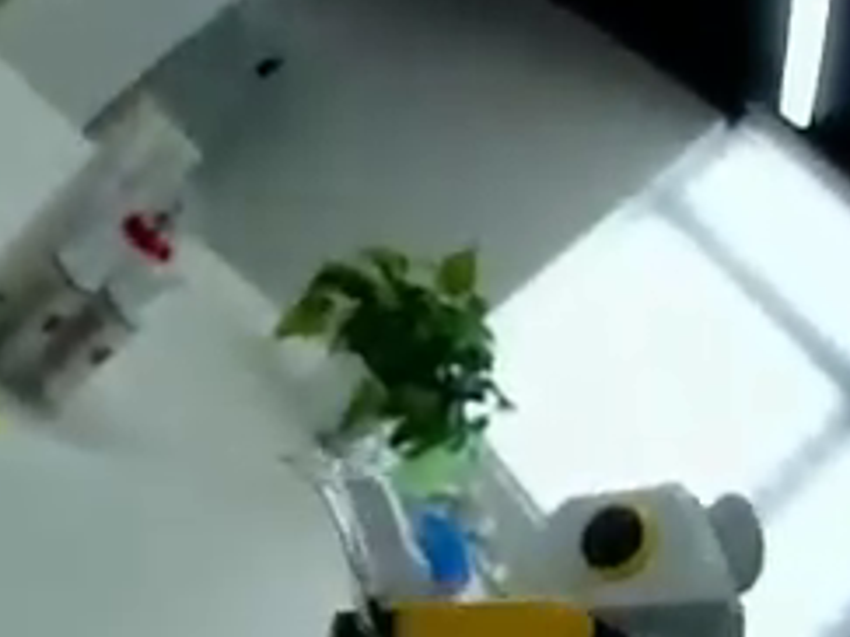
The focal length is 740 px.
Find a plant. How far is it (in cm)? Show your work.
Pixel: (407, 313)
Endpoints: (367, 249), (413, 458)
Apparent size = √((413 - 367)² + (458 - 249)²) = 214 px
Physical size ≈ 36.5 cm
Depth = focal length · physical size / apparent size = 740 · 36.5 / 214 = 126.2 cm
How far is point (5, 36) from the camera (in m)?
2.403
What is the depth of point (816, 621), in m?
1.924
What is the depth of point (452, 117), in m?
2.906
